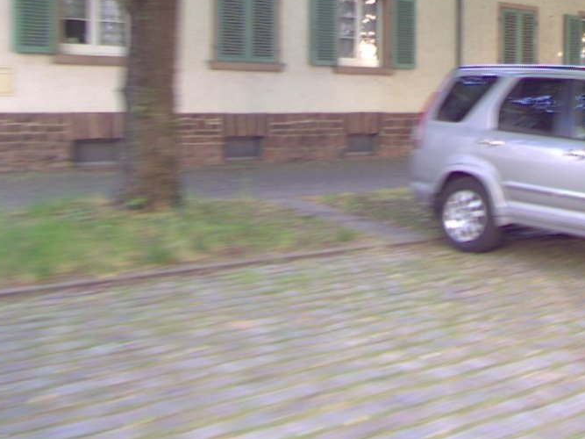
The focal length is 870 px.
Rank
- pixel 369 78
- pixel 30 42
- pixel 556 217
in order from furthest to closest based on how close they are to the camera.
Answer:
pixel 369 78 → pixel 30 42 → pixel 556 217

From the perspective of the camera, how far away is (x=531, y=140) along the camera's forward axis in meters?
7.06

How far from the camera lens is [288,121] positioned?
15.1 meters

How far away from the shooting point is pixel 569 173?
6.73 metres

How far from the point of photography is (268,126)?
15.0 metres

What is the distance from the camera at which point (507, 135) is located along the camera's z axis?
7301mm

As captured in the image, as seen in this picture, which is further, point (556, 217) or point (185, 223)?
point (185, 223)

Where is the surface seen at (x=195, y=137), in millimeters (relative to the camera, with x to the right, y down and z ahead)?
(-1529, -1278, 14200)

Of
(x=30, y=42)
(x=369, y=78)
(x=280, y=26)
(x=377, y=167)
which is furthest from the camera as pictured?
(x=369, y=78)

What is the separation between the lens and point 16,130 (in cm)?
1277

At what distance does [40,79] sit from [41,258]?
6778mm

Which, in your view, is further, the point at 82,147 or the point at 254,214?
the point at 82,147

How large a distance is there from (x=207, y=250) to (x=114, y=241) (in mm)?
746

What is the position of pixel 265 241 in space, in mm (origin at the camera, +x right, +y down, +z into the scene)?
(-216, 183, 7751)

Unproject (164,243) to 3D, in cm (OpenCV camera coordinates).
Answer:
(-100, 17, 720)

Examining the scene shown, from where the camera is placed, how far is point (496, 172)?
7.42 m

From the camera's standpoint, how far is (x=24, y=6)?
493 inches

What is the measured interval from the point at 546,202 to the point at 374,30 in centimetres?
990

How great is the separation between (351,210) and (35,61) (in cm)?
581

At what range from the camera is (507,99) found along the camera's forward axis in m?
7.36

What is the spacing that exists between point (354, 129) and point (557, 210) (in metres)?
9.19

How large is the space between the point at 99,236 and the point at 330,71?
356 inches

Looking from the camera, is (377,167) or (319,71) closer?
(377,167)
